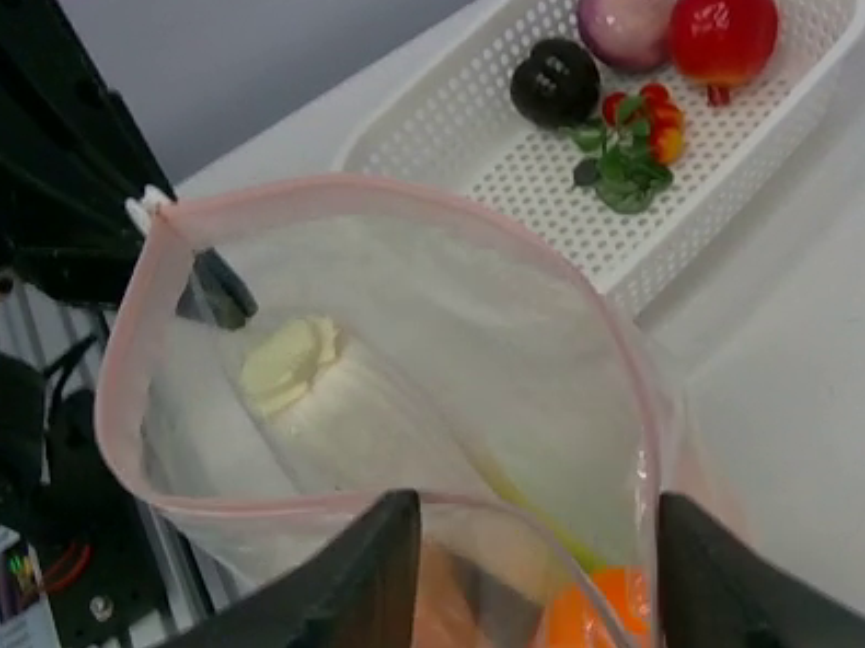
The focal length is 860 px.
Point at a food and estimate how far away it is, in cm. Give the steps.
Location: (627, 5)
Edge pixels: (576, 13), (667, 24)
Apparent span = √((667 − 576)² + (24 − 13)²) = 92 px
Real span ≈ 6.7 cm
Depth = focal length × real span ÷ apparent span = 860 × 6.7 ÷ 92 = 62.6 cm
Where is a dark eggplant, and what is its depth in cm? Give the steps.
Location: (552, 88)
Edge pixels: (555, 38), (555, 128)
Apparent span = 128 − 38 = 90 px
Real span ≈ 6.3 cm
Depth = focal length × real span ÷ apparent span = 860 × 6.3 ÷ 90 = 60.2 cm
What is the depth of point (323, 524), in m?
0.192
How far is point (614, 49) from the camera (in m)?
0.624
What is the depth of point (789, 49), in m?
0.612
